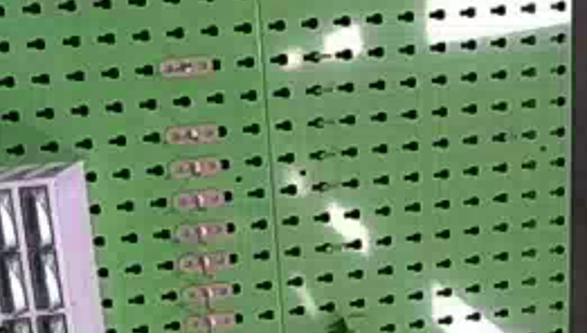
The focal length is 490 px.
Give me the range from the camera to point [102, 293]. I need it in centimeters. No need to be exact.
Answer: Close to 73 centimeters.
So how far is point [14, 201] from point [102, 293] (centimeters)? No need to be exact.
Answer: About 25 centimeters.
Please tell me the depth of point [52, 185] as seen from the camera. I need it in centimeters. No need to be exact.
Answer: Its depth is about 55 centimeters.
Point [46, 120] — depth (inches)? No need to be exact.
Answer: Point [46, 120] sits about 26 inches away.
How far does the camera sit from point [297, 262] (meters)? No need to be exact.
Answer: About 0.78 meters from the camera.
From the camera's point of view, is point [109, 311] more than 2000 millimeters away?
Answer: No
